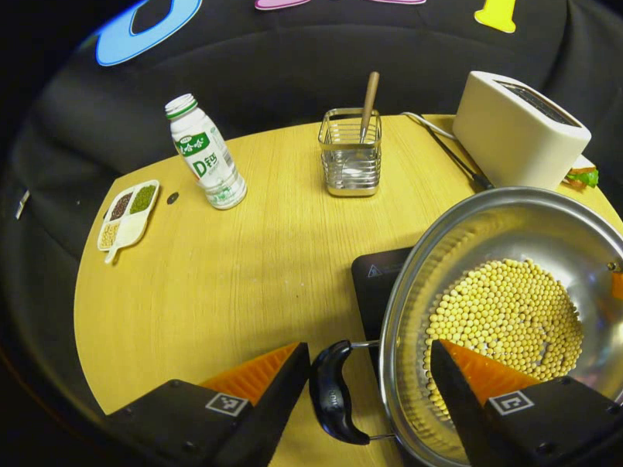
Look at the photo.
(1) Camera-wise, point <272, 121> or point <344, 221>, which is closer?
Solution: Point <344, 221>
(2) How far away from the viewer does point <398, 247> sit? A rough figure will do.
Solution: About 277 mm
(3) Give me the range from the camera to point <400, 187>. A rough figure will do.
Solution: About 333 mm
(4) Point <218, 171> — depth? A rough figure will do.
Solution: About 312 mm
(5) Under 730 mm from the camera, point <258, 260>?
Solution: Yes
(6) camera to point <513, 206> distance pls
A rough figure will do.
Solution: About 146 mm
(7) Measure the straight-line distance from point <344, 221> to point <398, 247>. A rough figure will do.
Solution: About 79 mm
